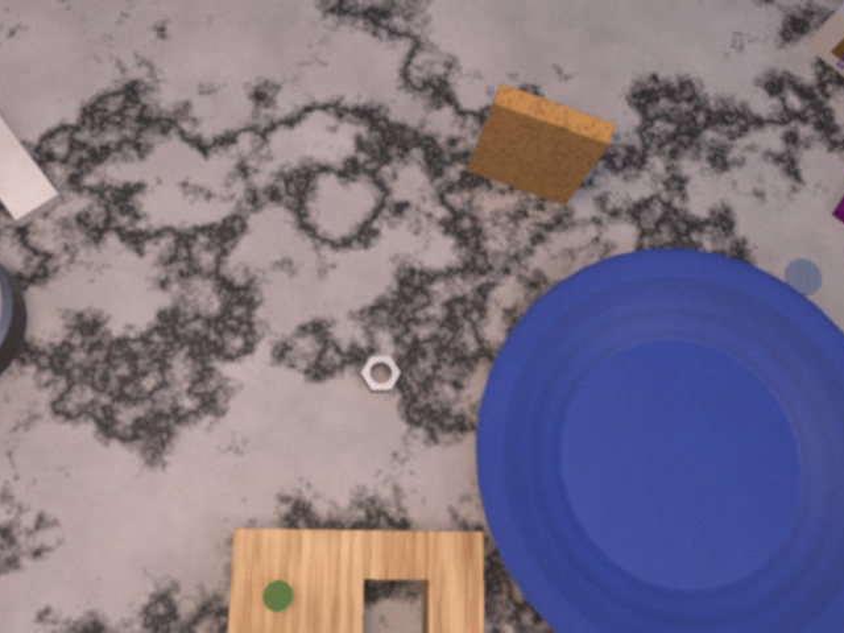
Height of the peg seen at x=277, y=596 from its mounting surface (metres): 0.008
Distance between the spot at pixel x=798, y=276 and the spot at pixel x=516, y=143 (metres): 0.205
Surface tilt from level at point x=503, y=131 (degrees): 90
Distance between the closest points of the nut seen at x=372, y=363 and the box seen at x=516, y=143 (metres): 0.131
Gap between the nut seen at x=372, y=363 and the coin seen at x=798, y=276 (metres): 0.254
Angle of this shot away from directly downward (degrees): 17
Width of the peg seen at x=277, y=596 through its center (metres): 0.015
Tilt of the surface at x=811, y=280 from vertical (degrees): 90
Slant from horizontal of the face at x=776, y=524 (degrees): 0
